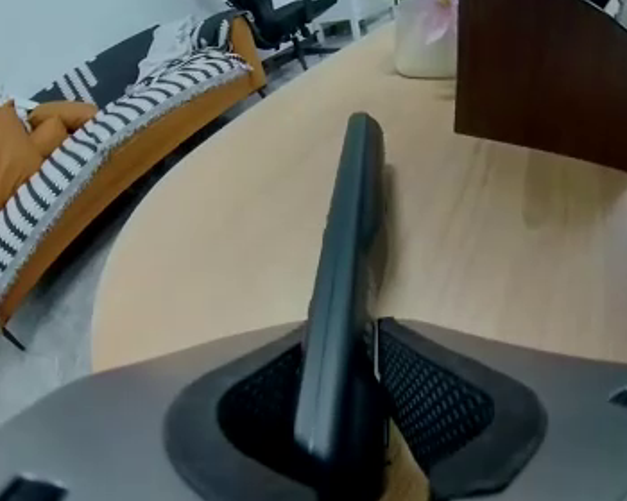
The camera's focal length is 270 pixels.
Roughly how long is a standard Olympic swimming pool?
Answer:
50 metres
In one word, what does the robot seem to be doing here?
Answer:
Grasping
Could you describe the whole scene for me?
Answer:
A gripper with dark fingers reaches over a light wooden tabletop with a rounded edge, where a dark brown box-like item and a whitish container with a pink flower on it also stand. Behind it is an orange-brown sofa with cushions and a black-and-white striped throw. A black office chair is at the top of the view.
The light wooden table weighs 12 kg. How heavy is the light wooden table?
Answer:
12 kg
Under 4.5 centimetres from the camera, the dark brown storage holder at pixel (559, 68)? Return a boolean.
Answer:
false
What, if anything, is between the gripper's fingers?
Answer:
A long, slim, dark object
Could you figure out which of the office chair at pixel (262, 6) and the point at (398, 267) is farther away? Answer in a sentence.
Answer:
When the office chair at pixel (262, 6) and the point at (398, 267) are compared by camera distance, the farther is the office chair at pixel (262, 6).
